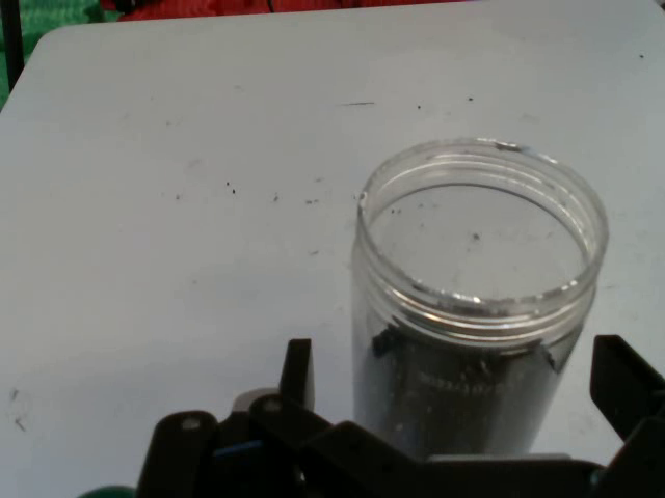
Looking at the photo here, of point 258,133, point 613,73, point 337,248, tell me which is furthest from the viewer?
point 613,73

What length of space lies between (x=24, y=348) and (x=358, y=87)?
332mm

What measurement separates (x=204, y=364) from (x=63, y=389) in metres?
0.07

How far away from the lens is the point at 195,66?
0.57m

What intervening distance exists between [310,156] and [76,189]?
0.17 m

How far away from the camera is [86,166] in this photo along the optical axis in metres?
0.48

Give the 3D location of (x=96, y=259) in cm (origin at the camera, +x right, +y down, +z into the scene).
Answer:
(-15.3, 0.7, 40.9)

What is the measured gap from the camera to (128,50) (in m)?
0.60

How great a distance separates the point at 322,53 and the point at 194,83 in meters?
0.12

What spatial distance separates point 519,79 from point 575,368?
29.3 cm

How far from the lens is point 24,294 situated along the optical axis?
39.1cm

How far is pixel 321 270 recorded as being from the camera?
1.299 feet

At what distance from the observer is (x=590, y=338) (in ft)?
1.15

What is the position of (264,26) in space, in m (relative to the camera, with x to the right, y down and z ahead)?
(-0.067, -0.221, 0.625)

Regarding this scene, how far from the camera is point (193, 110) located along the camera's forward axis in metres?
0.53

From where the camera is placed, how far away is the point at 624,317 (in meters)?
0.36

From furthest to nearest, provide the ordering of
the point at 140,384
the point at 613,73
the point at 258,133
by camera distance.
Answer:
the point at 613,73
the point at 258,133
the point at 140,384

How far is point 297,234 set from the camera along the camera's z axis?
0.42m

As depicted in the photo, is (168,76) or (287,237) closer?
(287,237)

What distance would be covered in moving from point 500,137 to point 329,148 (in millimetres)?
131

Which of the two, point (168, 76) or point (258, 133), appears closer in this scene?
point (258, 133)

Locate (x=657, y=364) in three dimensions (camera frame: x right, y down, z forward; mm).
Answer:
(173, 62, 339)

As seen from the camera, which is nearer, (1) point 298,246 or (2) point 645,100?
(1) point 298,246
